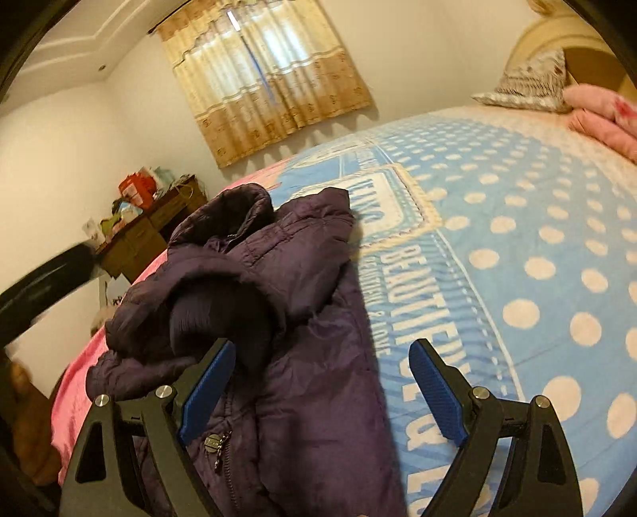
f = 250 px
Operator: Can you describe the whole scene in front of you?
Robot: I see a bedroom with a bed covered in light blue, polka-dot bedding, with a dark purple jacket lying near its edge between my gripper jaws. Patterned yellowish curtains hang over a window on the far wall, and a wooden piece of furniture with assorted items on top stands to the left. A patterned pillow and something pink and folded are at the upper right, near the headboard.
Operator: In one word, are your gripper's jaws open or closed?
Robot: Open
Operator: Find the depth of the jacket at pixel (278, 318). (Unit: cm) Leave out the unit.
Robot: 17.7
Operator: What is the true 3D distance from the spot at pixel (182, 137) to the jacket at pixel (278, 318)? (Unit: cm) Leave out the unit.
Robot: 253.7
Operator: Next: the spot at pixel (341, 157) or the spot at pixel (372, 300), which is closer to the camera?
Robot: spot at pixel (372, 300)
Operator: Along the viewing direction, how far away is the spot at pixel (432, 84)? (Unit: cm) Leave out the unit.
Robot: 144.5
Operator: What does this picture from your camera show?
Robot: A dark purple hooded jacket lies on a bed with blue polka-dot bedding, in front of a gripper's two blue-padded jaws.
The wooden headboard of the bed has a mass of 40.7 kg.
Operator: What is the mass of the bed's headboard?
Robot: The headboard has a mass of 40.7 kg.
